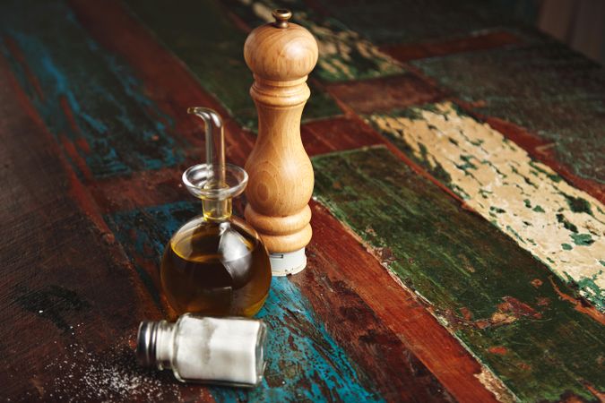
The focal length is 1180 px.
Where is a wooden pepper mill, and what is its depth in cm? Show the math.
Position in the image: (280, 141)
Edges: (278, 10), (281, 275)
Size in the image = sqrt((281 - 278)^2 + (275 - 10)^2) = 265 px
Physical size: about 20.5 cm
Distance = focal length * physical size / size in the image = 1180 * 20.5 / 265 = 91.3 cm
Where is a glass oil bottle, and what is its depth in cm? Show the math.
Position in the image: (216, 242)
Edges: (211, 109), (218, 315)
Size in the image = sqrt((218 - 211)^2 + (315 - 109)^2) = 206 px
Physical size: about 15.0 cm
Distance = focal length * physical size / size in the image = 1180 * 15.0 / 206 = 85.9 cm
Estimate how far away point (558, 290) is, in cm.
94.1
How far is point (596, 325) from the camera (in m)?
0.91
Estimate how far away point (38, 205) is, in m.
1.05
